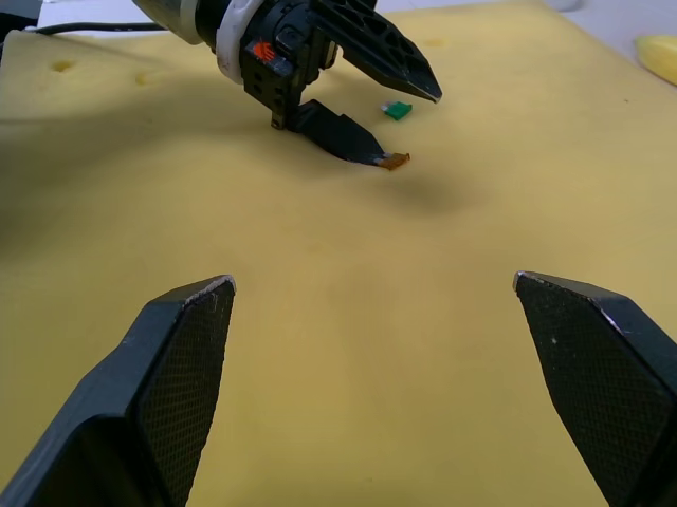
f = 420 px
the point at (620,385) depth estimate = 0.07 meters
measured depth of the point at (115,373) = 0.06 meters
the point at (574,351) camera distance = 0.08 meters
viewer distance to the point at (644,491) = 0.06 meters
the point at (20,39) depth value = 0.37 meters
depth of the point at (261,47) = 0.24 meters
